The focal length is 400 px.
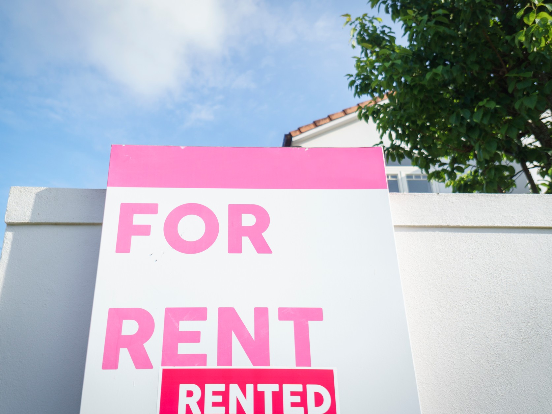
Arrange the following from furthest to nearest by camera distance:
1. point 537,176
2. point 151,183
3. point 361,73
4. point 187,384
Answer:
point 537,176
point 361,73
point 151,183
point 187,384

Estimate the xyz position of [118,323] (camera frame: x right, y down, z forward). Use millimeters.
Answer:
(-862, 636, 2138)

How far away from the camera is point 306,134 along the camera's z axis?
10.9 meters

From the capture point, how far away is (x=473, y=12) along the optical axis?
3.95 m

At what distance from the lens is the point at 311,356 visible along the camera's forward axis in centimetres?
216

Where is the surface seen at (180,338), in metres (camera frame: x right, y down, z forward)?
(-0.52, 0.72, 2.15)

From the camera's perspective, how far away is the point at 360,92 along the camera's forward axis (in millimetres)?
5269

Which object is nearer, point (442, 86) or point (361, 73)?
point (442, 86)

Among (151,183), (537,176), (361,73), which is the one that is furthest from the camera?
(537,176)

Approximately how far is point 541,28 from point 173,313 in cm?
374

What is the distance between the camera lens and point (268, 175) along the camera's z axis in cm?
253

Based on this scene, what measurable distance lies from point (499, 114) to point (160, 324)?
374cm

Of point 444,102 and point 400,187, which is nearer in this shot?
point 444,102

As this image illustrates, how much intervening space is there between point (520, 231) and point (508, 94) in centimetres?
225

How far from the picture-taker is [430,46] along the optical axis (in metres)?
4.23

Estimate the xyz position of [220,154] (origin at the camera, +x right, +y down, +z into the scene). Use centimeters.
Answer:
(-36, -33, 253)

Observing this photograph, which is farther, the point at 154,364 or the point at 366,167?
the point at 366,167

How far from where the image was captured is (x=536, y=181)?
9.19 meters

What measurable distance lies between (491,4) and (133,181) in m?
3.77

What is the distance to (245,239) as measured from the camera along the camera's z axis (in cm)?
238

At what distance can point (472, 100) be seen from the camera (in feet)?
13.8

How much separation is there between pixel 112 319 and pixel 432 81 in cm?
382

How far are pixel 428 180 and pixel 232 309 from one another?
400cm
